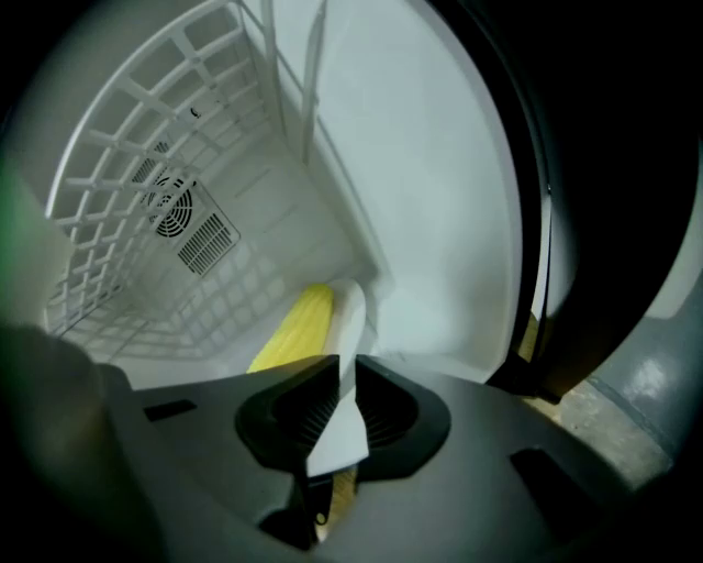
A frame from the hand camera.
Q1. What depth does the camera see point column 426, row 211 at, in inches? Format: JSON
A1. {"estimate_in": 2.5}

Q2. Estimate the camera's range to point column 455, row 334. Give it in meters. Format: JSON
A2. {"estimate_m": 0.097}

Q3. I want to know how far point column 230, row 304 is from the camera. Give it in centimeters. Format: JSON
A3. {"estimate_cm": 22.2}

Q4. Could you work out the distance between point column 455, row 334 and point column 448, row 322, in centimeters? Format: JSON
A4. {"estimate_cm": 0.9}

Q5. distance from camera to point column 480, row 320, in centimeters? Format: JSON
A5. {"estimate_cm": 7.2}

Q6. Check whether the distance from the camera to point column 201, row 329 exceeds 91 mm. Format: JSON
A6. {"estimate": true}

